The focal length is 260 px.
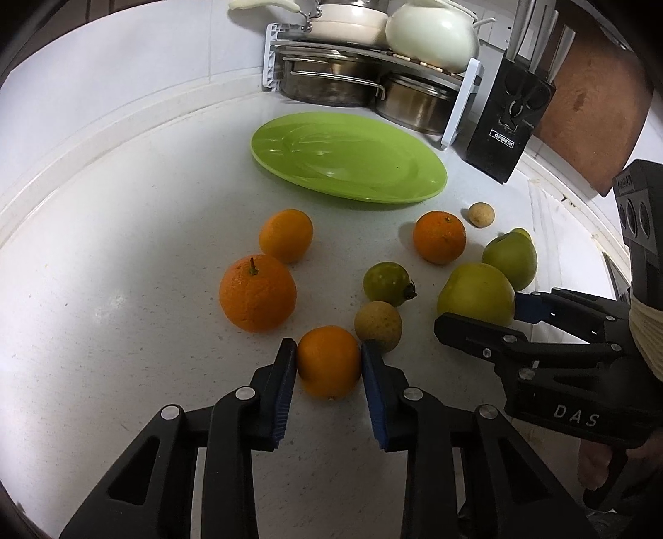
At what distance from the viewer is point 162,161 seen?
9.13 inches

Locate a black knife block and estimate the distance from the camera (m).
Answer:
(508, 125), 0.258 m

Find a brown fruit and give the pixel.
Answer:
(377, 326)

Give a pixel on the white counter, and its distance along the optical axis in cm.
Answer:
(124, 332), 12.0 cm

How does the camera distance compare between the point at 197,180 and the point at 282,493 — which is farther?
the point at 197,180

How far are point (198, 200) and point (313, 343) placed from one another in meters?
0.171

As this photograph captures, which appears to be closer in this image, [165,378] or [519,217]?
[165,378]

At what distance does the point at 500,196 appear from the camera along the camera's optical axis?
11.45 inches

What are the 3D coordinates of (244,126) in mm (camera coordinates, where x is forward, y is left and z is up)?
(301, 120, 221)

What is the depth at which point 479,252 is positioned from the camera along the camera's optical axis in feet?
0.677

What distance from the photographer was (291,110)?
0.361 m

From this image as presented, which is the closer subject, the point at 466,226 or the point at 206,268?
the point at 206,268

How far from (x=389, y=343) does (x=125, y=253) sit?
20.0 cm

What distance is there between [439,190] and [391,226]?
2.73 inches

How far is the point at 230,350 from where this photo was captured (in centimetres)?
12.9

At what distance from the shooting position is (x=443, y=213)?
0.172 meters

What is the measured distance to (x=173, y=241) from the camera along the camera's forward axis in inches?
6.53

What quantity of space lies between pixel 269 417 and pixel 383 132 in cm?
35.7

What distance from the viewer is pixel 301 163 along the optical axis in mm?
237

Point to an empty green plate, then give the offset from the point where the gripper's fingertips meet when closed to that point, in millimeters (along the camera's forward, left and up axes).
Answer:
(348, 158), offset (128, -22, 171)

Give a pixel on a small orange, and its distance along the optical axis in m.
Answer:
(329, 361), 0.102 m

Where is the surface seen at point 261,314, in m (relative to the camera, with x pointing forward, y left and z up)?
(0.119, 0.032, -0.016)
